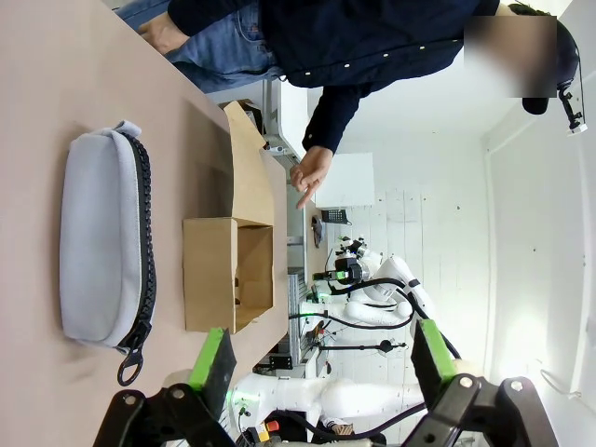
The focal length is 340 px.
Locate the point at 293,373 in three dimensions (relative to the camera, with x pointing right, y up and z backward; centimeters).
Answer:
(-2.9, -92.9, -202.6)

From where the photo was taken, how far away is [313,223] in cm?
230.1

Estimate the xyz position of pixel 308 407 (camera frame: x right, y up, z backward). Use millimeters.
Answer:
(32, -552, -944)

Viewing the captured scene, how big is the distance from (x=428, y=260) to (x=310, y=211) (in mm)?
1705

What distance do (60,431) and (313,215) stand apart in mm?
2107

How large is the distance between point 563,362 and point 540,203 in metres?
1.230

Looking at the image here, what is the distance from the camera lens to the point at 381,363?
3.358 metres

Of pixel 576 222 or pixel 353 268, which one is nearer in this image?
pixel 353 268

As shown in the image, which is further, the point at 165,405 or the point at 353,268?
the point at 353,268

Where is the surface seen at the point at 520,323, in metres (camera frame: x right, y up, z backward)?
(1.985, -0.850, -2.485)

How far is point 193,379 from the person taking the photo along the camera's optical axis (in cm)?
9.9

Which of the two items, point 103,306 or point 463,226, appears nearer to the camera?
point 103,306

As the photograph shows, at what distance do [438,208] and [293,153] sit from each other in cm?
233.0

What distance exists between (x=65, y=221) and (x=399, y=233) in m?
3.304

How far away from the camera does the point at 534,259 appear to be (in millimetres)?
2283

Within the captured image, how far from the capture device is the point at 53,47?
0.239m

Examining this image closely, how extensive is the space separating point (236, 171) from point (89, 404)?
387 mm

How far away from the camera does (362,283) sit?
3.708 ft

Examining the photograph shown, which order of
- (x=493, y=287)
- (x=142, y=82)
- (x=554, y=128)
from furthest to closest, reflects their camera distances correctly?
(x=493, y=287)
(x=554, y=128)
(x=142, y=82)

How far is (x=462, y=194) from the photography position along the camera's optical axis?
323.0 centimetres

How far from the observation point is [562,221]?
1.841 meters

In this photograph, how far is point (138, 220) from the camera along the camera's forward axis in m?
0.279

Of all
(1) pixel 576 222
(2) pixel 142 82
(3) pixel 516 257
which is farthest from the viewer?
(3) pixel 516 257
